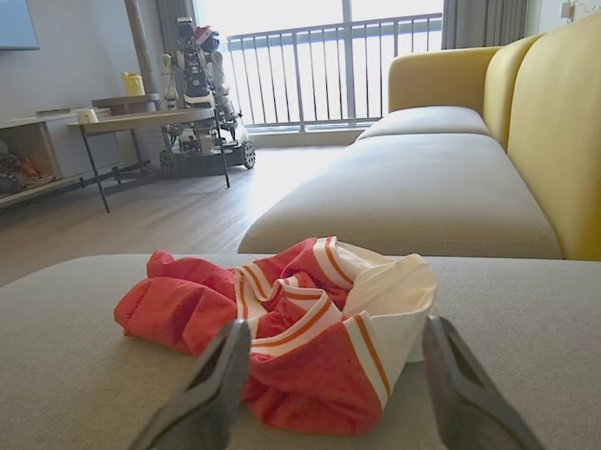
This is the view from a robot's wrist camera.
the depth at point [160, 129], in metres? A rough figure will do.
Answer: 3.53 m
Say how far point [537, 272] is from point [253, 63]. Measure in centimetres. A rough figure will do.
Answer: 434 cm
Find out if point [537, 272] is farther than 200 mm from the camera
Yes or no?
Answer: yes
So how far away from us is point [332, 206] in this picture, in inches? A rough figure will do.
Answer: 33 in
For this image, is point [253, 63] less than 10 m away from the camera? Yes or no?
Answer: yes
